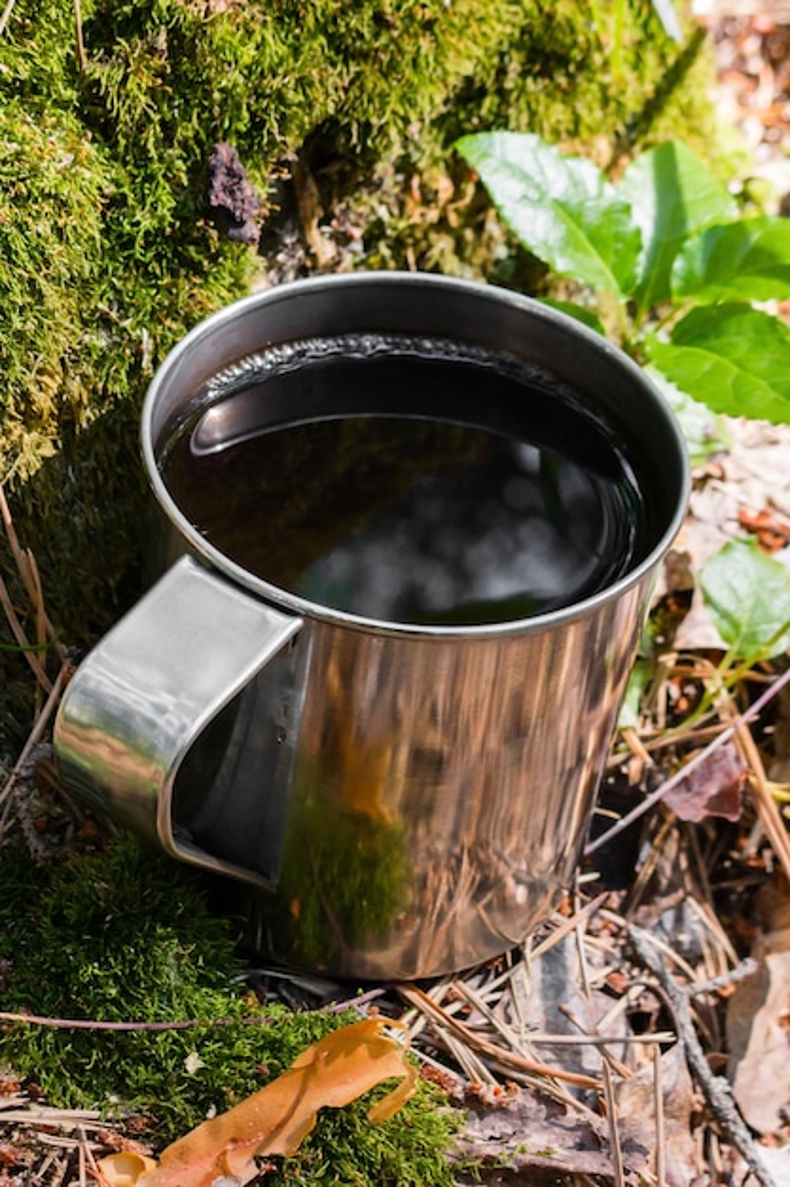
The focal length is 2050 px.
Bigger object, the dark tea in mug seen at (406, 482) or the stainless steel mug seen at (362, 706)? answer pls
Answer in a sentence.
I think the stainless steel mug.
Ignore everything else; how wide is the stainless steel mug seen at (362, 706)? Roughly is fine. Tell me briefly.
8 centimetres, roughly.
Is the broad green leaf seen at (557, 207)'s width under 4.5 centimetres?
Yes.
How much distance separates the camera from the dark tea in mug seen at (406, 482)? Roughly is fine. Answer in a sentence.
Its depth is about 36 centimetres.
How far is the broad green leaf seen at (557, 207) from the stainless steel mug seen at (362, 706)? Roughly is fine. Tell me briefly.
14 centimetres or so.
